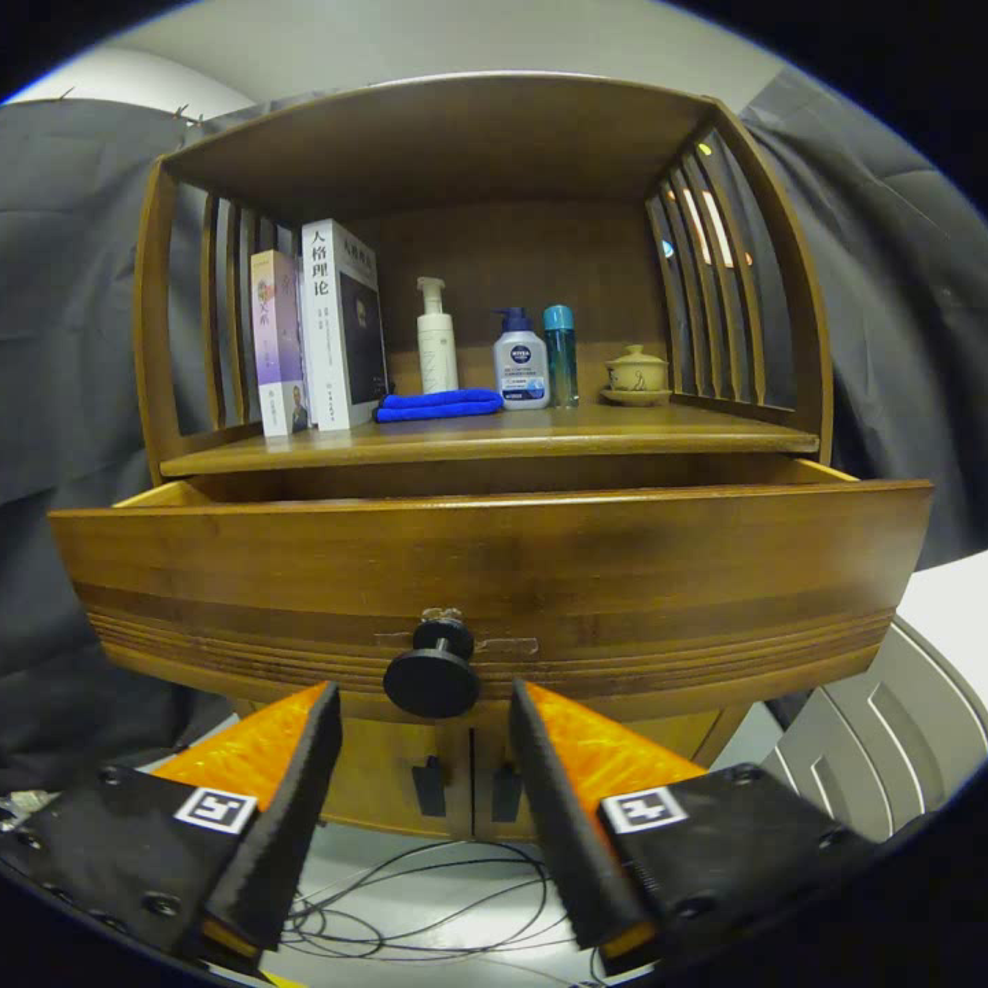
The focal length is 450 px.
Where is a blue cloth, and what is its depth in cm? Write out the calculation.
Pixel: (452, 402)
Edges: (378, 409), (500, 399)
Apparent size = √((500 - 378)² + (409 - 399)²) = 122 px
True size ≈ 13.1 cm
Distance = focal length × true size / apparent size = 450 × 13.1 / 122 = 48.3 cm
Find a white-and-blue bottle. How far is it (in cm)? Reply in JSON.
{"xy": [518, 354], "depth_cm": 47.5}
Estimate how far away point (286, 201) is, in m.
0.434
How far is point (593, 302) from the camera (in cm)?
54.1
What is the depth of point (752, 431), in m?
0.266
